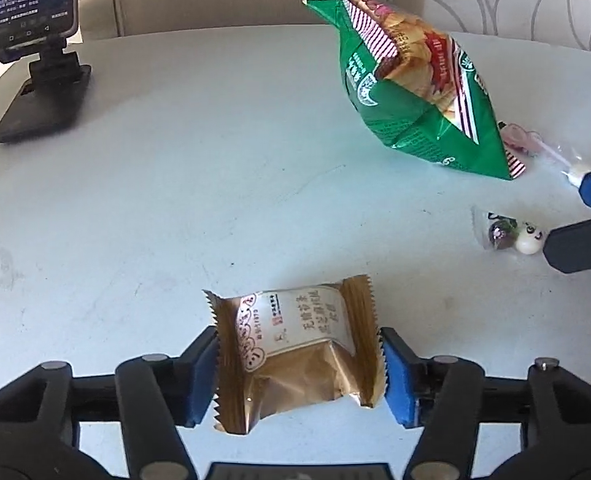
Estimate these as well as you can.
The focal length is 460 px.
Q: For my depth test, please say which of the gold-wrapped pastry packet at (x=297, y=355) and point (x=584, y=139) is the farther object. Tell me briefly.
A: Point (x=584, y=139), it's more distant.
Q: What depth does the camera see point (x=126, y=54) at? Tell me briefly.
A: The depth is 386 millimeters.
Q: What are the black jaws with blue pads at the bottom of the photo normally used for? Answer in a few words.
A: Gripping and holding objects
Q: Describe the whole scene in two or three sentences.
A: A small gold-brown packet with a white printed label sits between the blue-padded jaws of a black gripper, over a pale surface. A shiny green bag lies farther back, with small clear-wrapped items to its right. Part of a dark device on a stand is visible in the top left corner.
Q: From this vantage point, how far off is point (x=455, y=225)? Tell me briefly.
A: About 220 millimeters from the camera.
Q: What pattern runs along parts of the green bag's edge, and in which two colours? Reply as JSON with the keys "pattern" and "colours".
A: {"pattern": "stripes", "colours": ["red", "white"]}
